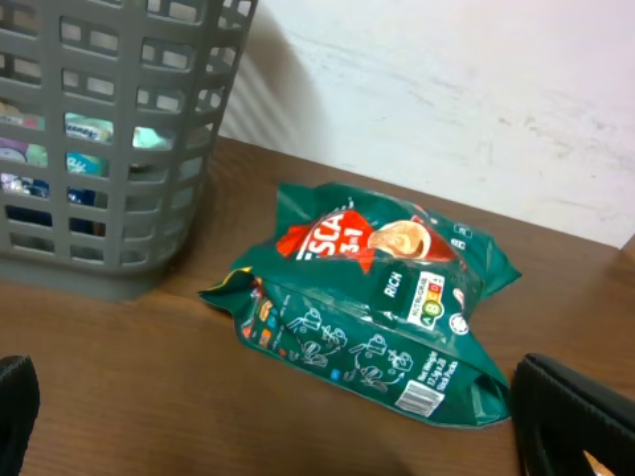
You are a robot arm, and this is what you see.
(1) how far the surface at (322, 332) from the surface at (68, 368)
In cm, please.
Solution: 16.1 cm
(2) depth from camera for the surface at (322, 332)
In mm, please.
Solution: 283 mm
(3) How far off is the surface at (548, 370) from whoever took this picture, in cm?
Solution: 8.8 cm
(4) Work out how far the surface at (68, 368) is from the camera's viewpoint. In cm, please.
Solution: 25.3 cm
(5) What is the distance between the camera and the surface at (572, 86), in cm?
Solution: 57.4 cm
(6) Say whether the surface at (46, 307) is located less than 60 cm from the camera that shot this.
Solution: Yes
